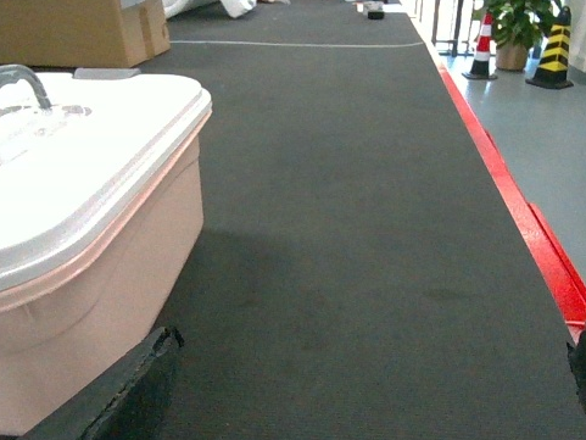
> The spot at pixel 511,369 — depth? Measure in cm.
about 36.4 cm
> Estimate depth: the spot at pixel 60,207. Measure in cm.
about 26.4 cm
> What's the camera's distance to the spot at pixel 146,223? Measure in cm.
about 36.6 cm
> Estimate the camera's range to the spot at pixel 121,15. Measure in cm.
about 117.5 cm
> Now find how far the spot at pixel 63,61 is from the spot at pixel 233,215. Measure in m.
about 0.900 m
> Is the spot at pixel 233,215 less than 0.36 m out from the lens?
no
